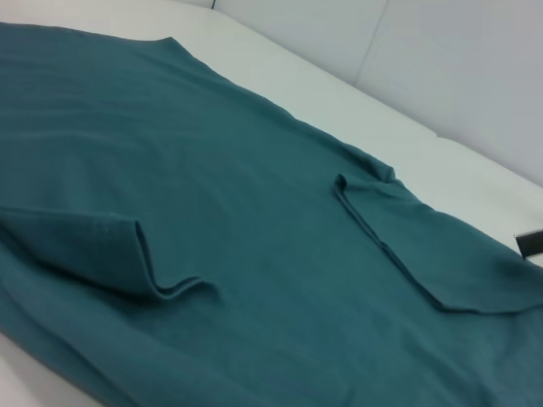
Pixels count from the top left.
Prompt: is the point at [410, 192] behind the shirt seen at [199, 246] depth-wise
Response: Yep

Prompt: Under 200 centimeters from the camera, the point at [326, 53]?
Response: Yep

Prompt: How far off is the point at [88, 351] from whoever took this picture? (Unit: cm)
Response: Approximately 27.1 centimeters

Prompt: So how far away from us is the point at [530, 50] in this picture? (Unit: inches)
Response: Approximately 34.9 inches

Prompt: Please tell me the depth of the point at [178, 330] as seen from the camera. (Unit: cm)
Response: Approximately 30.7 centimeters

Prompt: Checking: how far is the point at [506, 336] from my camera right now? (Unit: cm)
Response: Approximately 42.7 centimeters

